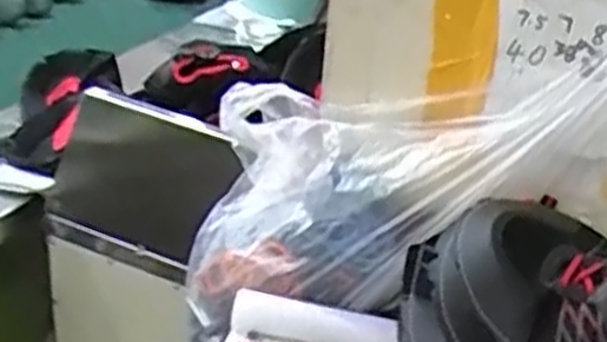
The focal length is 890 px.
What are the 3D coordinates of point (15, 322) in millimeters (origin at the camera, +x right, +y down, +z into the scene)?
(-427, 225, 1339)

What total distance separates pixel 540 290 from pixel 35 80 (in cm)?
103.2

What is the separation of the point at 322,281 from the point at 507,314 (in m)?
0.188

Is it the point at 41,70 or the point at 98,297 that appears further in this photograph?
the point at 41,70

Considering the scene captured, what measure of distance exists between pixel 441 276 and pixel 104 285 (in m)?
0.618

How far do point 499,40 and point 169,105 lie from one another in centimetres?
61.3

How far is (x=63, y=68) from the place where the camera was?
139.0 centimetres

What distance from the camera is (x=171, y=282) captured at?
121.8cm

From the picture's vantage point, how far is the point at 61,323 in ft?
4.099

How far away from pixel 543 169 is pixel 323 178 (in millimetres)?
193

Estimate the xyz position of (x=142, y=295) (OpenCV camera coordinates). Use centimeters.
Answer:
(-22.0, 16.9, 122.3)

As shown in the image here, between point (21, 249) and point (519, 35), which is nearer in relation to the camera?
point (519, 35)

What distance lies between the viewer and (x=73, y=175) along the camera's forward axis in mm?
1335

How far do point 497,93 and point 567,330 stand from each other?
217mm

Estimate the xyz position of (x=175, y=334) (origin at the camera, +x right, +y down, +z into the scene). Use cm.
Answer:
(-18.4, 23.4, 128.2)

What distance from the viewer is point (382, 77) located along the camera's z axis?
808 mm

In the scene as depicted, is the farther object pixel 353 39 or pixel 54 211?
pixel 54 211

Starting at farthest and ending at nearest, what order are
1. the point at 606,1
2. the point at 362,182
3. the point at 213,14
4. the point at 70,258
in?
the point at 213,14, the point at 70,258, the point at 362,182, the point at 606,1

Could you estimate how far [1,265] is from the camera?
1269 millimetres

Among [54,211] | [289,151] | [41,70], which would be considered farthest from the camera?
[41,70]

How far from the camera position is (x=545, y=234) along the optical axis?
701 millimetres

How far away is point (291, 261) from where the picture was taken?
0.820 meters

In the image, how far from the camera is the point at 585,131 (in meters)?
0.730
